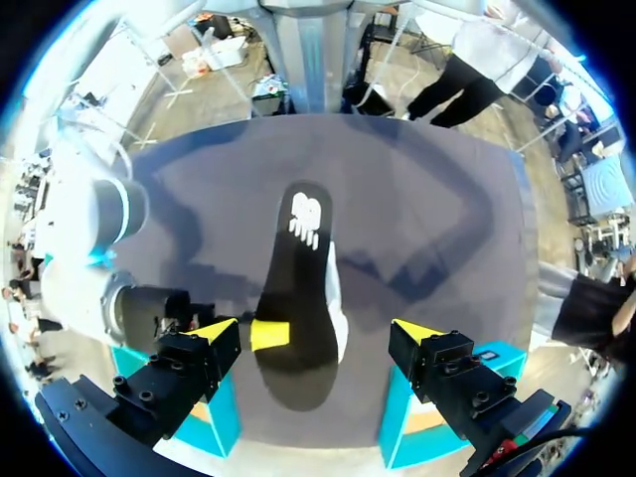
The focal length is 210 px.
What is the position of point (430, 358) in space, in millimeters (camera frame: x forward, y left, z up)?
(54, -37, -37)

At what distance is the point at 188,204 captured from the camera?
48.8 cm

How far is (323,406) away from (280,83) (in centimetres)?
143.2

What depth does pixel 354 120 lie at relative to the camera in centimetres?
48.7

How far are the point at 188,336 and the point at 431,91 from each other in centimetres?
140.7

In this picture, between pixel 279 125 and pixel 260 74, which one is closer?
pixel 279 125

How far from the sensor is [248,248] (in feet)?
1.539

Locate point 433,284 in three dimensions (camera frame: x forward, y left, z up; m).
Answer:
(0.441, -0.281, -0.099)

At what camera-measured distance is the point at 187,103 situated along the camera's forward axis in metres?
1.402

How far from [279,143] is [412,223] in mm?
383

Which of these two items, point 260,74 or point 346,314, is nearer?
point 346,314

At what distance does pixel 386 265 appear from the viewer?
0.451m

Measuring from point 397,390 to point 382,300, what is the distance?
220mm

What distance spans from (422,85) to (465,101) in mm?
841

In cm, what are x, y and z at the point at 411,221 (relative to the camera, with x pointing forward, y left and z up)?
(45.8, -22.5, 5.3)

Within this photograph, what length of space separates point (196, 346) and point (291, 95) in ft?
3.380

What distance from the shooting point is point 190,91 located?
1418 millimetres

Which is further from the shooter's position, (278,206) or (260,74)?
(260,74)

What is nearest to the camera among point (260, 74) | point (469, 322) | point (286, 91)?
point (469, 322)

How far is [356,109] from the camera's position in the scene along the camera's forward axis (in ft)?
3.053

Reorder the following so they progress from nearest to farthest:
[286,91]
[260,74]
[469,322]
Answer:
[469,322] → [286,91] → [260,74]

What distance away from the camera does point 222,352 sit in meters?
0.084

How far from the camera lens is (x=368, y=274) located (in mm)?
451
